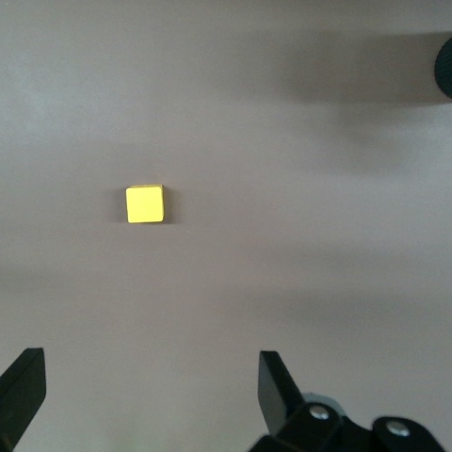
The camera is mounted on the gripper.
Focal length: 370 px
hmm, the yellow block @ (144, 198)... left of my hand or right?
left
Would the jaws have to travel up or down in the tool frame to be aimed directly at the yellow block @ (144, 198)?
up
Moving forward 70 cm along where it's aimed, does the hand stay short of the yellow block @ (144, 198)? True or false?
false
